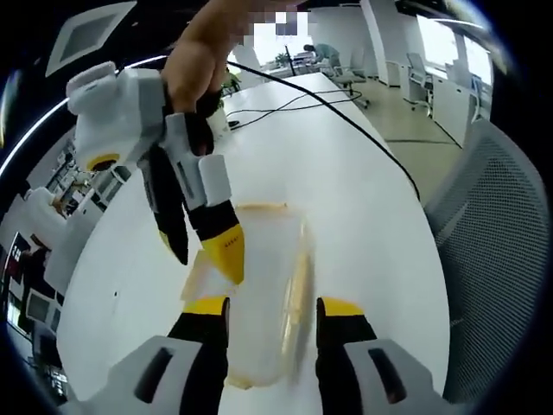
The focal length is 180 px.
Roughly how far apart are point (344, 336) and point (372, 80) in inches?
227.99

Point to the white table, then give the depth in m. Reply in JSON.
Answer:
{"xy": [346, 173], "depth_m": 0.306}

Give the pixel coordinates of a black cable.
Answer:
(346, 118)

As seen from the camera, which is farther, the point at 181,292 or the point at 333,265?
the point at 181,292

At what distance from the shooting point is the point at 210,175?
0.099 metres

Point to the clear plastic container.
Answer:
(263, 285)

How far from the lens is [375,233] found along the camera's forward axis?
0.215 metres

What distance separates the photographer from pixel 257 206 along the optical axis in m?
0.310

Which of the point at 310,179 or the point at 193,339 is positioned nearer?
the point at 193,339

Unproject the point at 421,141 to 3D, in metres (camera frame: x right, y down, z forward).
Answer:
(1.745, -0.852, 1.514)

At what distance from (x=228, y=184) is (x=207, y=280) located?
0.617 feet

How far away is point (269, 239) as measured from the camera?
26.1 cm

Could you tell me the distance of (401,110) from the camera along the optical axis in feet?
6.896

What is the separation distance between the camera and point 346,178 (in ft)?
0.970

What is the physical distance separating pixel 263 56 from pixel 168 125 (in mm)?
5328

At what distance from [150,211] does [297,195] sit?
411mm

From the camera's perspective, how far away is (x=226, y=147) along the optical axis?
0.531 m

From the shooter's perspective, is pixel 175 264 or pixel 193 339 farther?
pixel 175 264

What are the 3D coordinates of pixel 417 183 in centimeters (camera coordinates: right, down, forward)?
(123.3, -25.4, 119.7)

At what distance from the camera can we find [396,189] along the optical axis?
0.249 m

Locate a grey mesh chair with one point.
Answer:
(501, 225)
